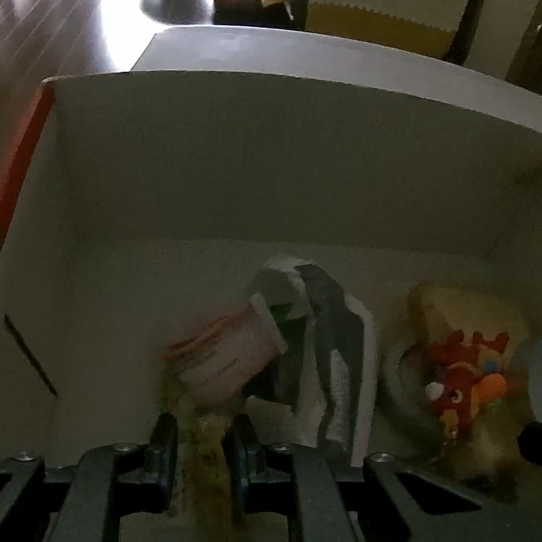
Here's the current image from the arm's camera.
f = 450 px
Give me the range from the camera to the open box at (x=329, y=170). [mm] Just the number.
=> 215
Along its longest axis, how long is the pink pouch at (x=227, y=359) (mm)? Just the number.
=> 45
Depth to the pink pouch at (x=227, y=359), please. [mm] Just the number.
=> 172
